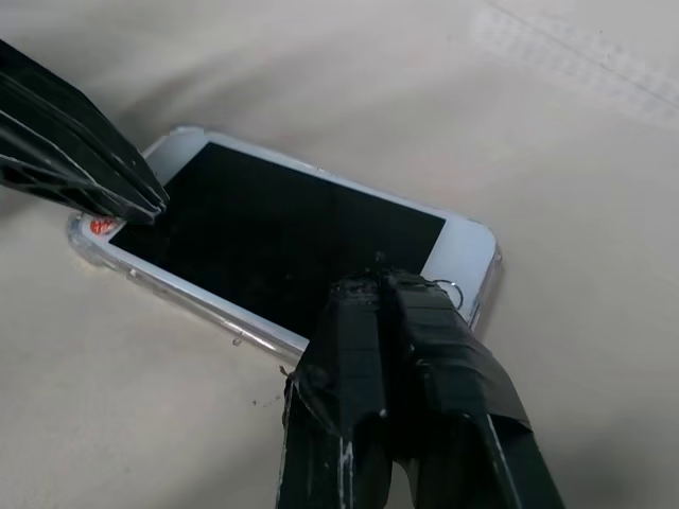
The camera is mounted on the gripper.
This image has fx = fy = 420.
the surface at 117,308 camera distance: 11 cm
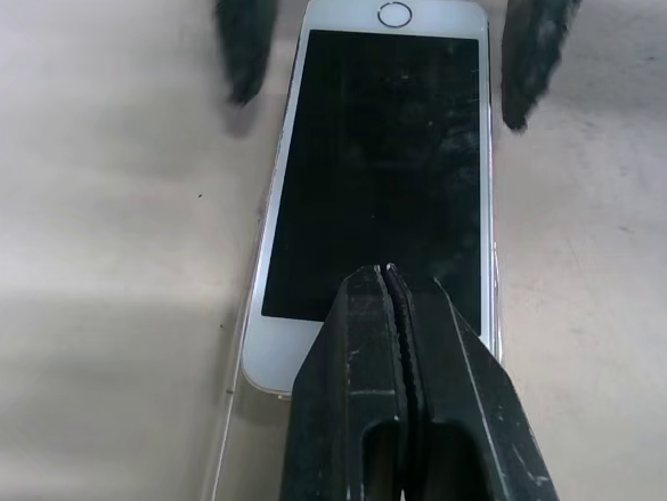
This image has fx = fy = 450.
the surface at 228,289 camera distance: 12 cm
